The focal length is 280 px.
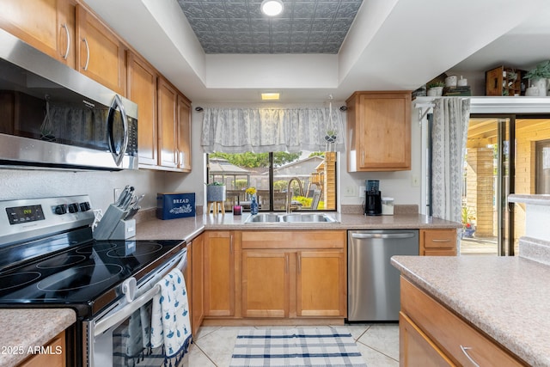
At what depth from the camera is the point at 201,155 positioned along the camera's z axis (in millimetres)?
3039

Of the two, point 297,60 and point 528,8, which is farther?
point 297,60

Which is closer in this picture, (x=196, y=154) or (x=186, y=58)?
(x=186, y=58)

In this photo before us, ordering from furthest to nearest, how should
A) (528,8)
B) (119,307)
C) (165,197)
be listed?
(165,197) → (528,8) → (119,307)

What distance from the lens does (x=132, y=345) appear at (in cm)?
108

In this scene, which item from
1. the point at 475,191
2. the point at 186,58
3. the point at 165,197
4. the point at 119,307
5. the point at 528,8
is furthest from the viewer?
the point at 475,191

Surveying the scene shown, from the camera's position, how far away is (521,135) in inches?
119

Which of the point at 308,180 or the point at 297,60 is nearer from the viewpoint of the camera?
the point at 297,60

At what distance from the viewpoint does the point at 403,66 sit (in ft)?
6.97

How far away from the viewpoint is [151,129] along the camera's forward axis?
6.74 feet

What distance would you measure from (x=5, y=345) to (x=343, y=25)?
2.43m

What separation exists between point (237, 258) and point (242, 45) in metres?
1.81

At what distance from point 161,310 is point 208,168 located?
2051 millimetres

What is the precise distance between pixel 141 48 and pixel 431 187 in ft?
9.27

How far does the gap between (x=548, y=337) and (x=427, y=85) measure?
276 centimetres

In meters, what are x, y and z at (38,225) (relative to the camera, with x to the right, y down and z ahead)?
(-1.12, 0.20, 1.33)

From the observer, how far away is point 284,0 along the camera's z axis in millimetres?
1854

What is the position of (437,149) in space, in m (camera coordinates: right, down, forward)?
(1.62, -0.33, 2.79)

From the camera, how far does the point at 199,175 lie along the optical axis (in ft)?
9.96

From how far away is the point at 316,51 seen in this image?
8.32 feet

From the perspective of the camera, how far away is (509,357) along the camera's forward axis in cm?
65

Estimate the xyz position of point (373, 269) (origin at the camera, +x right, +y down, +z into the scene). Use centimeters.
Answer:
(81, 71, 232)

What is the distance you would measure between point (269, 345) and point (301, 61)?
238cm
